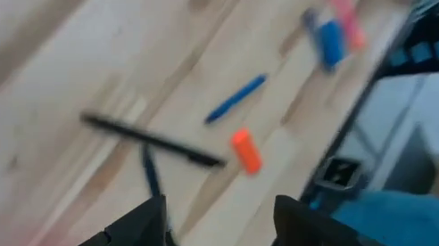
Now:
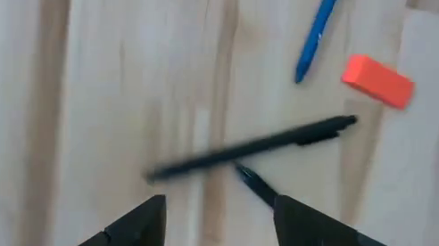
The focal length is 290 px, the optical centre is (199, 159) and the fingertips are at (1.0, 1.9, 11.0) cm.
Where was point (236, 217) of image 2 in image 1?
[123, 180]
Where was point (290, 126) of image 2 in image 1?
[188, 146]
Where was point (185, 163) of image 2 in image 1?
[112, 124]
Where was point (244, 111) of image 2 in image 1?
[168, 118]
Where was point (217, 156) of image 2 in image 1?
[135, 133]
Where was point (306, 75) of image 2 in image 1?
[213, 122]
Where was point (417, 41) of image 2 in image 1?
[275, 144]
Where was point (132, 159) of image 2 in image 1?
[78, 100]
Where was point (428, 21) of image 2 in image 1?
[285, 138]
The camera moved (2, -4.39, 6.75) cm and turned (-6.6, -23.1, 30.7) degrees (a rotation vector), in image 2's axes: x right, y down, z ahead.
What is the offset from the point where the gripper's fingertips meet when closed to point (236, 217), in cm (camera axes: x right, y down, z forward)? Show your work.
Match in image 1: (123, 180)
Lens distortion: small
Corrected for the turn = (123, 180) rotated by (6.6, 23.1, -30.7) degrees = (249, 152)
Shift in y = 152 − 217 = -65 px
Pixels from centre = 152 − 159 = -7 px
Depth = (focal length × move down − pixels from centre × move ahead) / shift = (290 × (-4.39) − (-7) × 6.75) / (-65) = (-1273.1 − (-47.25)) / (-65) = -1225.85 / (-65) = 18.9 cm
Right of the camera = (x − centre x) × depth / focal length = (236 − 199) × 18.9 / 290 = 2.4 cm
Down from the camera = (y − centre y) × depth / focal length = (217 − 159) × 18.9 / 290 = 3.8 cm
Offset = (right, down, depth) − fingertips = (2.4, 3.8, 18.9) − (1.0, 1.9, 11.0) = (1.4, 1.9, 7.9) cm
Is that point where the fingertips would close? no
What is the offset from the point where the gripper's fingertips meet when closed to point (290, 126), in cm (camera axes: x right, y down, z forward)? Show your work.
Match in image 1: (188, 146)
Lens distortion: small
Corrected for the turn = (188, 146) rotated by (6.6, 23.1, -30.7) degrees = (289, 87)
Shift in y = 87 − 126 = -39 px
Pixels from centre = 87 − 159 = -72 px
Depth = (focal length × move down − pixels from centre × move ahead) / shift = (290 × (-4.39) − (-72) × 6.75) / (-39) = (-1273.1 − (-486)) / (-39) = -787.1 / (-39) = 20.2 cm
Right of the camera = (x − centre x) × depth / focal length = (290 − 199) × 20.2 / 290 = 6.3 cm
Down from the camera = (y − centre y) × depth / focal length = (126 − 159) × 20.2 / 290 = -2.3 cm
Offset = (right, down, depth) − fingertips = (6.3, -2.3, 20.2) − (1.0, 1.9, 11.0) = (5.3, -4.2, 9.2) cm
Is that point where the fingertips would close? no
